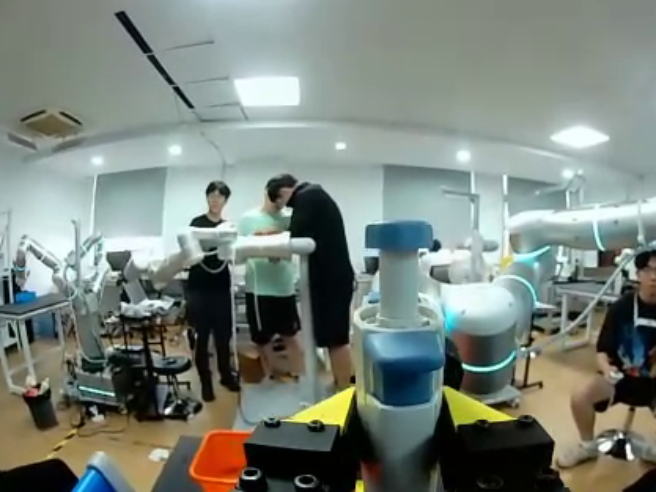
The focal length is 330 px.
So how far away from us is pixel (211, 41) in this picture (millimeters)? Maybe 1987mm.
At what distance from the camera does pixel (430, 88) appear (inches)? 109.7in.
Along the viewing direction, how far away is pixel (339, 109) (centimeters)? Looks like 343.5cm.
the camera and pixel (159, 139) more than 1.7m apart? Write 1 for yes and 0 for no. 1
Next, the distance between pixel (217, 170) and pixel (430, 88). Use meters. The distance is about 3.640m.
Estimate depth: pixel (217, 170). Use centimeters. It's about 518.2cm away.
